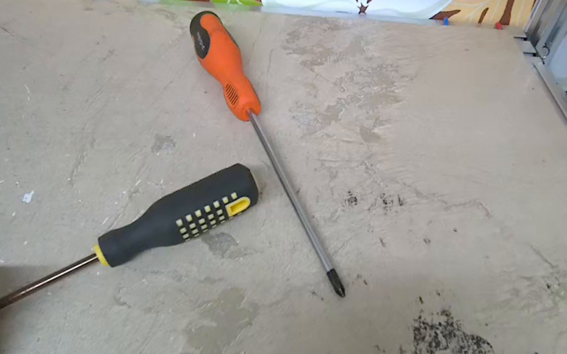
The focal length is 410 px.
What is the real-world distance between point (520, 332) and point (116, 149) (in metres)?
0.288

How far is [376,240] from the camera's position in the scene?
26.4 centimetres

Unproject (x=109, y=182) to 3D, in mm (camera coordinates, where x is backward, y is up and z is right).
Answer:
(-290, -4, -112)

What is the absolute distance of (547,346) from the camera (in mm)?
222

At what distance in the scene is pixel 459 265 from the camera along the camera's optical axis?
25.4cm

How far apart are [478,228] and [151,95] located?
26.7cm

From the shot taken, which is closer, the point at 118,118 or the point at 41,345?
the point at 41,345

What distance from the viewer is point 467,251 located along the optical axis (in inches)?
10.23

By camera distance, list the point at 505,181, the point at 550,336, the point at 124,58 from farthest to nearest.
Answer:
the point at 124,58 → the point at 505,181 → the point at 550,336

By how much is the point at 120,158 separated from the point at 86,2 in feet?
0.666

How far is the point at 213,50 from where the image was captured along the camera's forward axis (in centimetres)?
33.7

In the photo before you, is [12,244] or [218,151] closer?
[12,244]

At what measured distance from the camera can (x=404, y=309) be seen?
0.775 feet

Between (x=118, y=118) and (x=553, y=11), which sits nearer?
(x=118, y=118)

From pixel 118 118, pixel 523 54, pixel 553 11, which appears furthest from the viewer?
pixel 553 11

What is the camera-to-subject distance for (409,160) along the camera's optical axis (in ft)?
1.014

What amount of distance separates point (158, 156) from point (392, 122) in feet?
0.600

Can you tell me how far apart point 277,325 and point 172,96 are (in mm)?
197

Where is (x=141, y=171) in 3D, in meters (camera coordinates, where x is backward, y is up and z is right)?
(-0.296, 0.003, -0.094)

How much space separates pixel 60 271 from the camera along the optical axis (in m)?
0.246

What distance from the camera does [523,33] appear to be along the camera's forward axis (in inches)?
18.33

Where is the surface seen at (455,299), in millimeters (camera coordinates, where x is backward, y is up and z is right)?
(-240, -70, 106)

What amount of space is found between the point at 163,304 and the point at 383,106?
0.224 m
